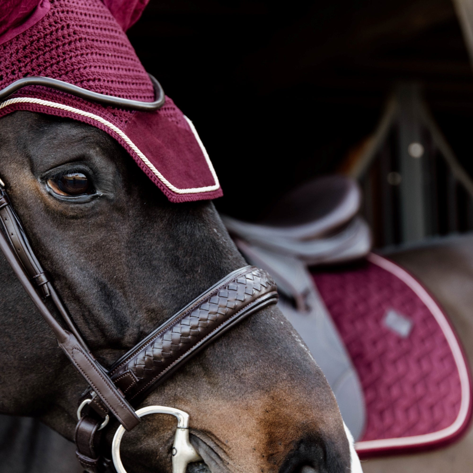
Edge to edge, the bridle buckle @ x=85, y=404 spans 0.029 metres.
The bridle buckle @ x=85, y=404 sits 0.629 metres from the camera.
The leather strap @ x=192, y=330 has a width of 0.035 metres.
